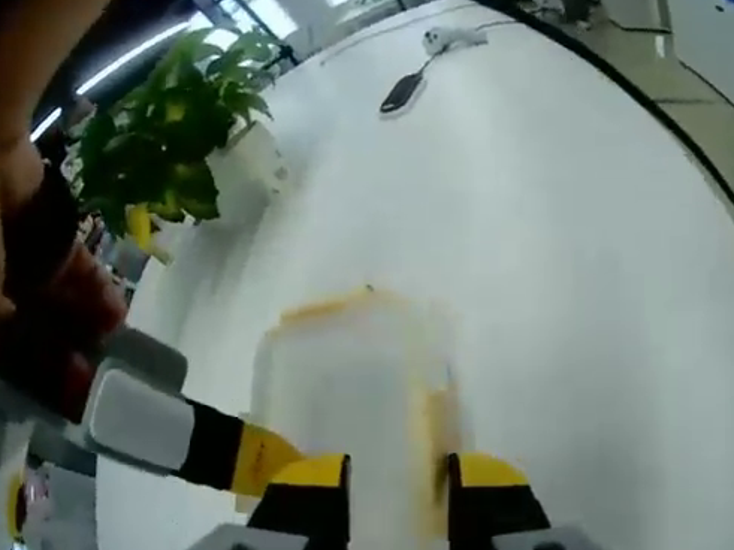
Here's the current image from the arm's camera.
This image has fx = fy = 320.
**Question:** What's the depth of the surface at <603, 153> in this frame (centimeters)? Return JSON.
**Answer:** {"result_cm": 20.9}

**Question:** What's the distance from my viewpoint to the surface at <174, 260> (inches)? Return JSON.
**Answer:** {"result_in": 25.6}

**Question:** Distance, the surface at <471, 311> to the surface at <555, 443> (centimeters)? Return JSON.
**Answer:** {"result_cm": 10.4}

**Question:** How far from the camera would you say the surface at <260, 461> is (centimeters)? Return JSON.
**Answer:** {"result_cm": 8.8}

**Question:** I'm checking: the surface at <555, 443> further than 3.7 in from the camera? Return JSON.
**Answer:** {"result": true}

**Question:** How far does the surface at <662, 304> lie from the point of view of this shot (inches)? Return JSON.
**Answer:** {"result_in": 5.2}

